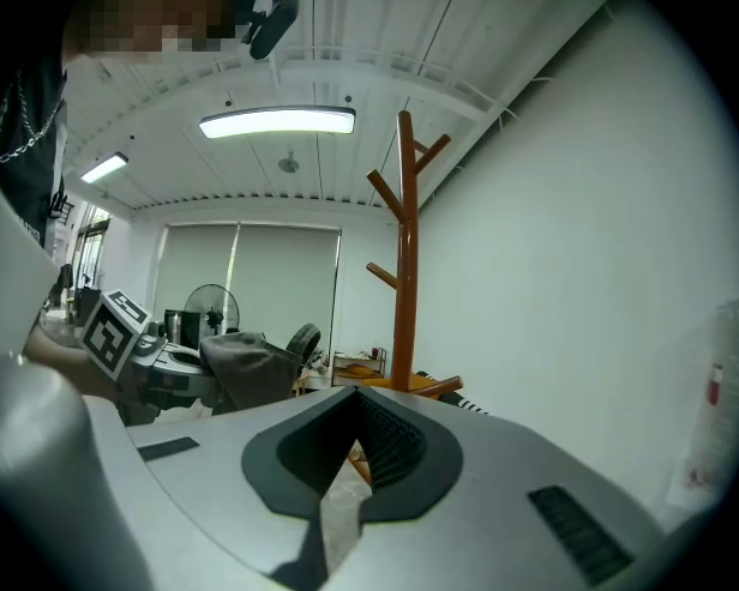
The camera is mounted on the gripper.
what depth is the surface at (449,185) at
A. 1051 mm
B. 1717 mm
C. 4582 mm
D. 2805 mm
B
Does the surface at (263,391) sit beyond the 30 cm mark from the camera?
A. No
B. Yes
A
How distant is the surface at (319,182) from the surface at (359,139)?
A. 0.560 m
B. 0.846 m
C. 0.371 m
B
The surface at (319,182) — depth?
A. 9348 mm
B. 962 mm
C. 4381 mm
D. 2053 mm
D
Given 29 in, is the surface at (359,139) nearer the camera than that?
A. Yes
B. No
B
